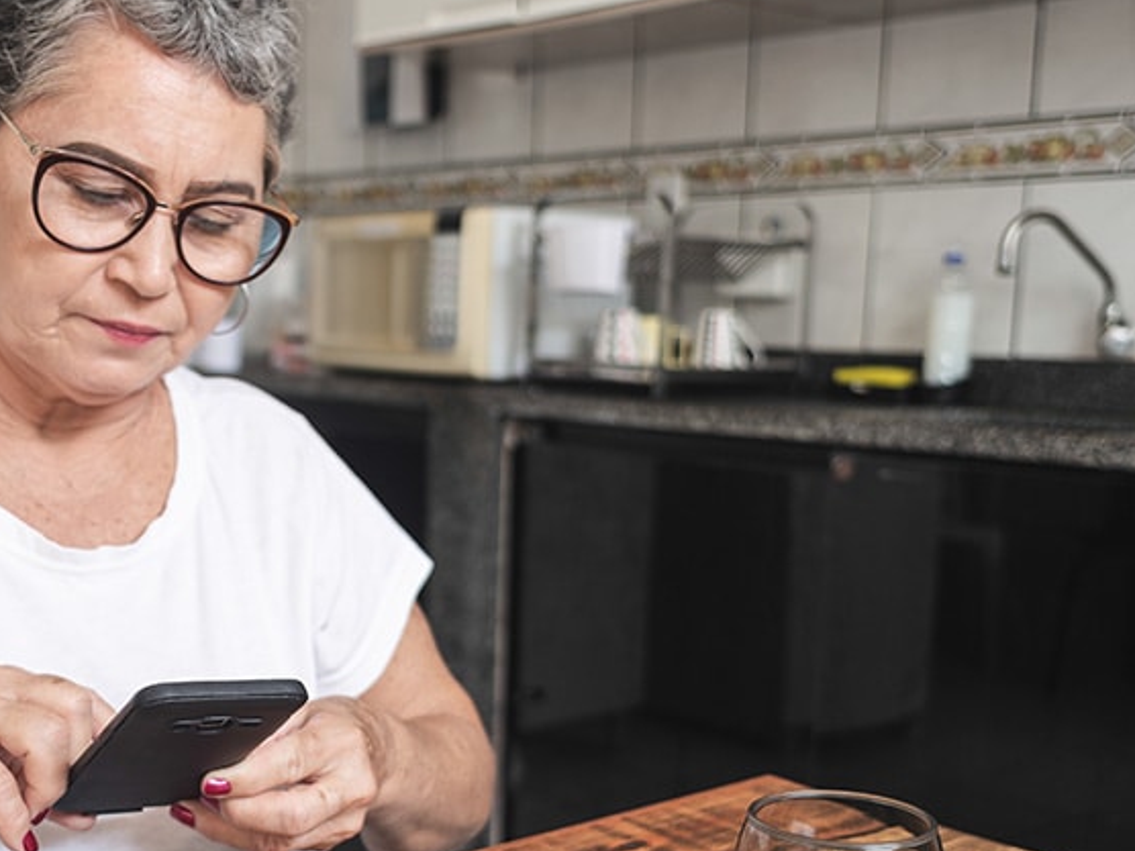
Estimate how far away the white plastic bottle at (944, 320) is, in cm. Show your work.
Edges: (954, 251), (945, 389)
Real size ≈ 21.9 cm
Size in the image = √((954 − 945)² + (389 − 251)²) = 138 px
Focal length ≈ 1540 px
Depth = focal length × real size / size in the image = 1540 × 21.9 / 138 = 244.4 cm
